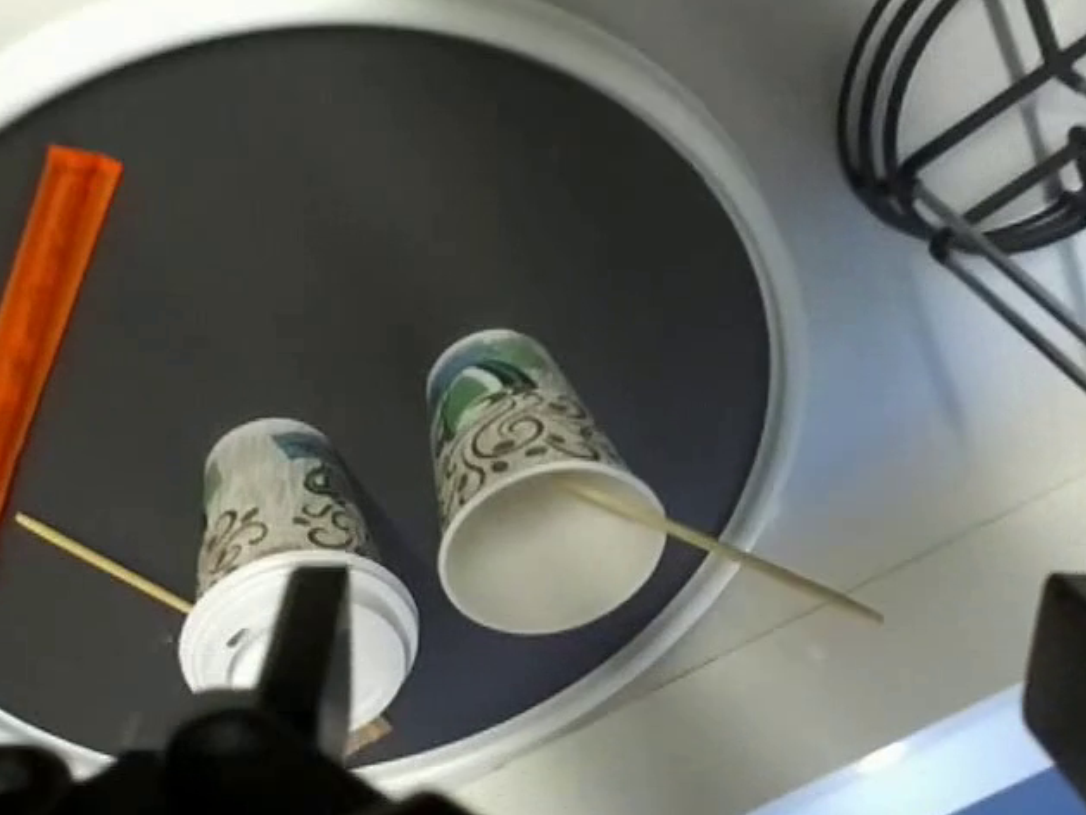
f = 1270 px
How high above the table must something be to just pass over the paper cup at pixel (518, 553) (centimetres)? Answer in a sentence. It reaches 13 centimeters.
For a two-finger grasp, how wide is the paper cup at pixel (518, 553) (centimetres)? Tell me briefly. 8 centimeters, roughly.
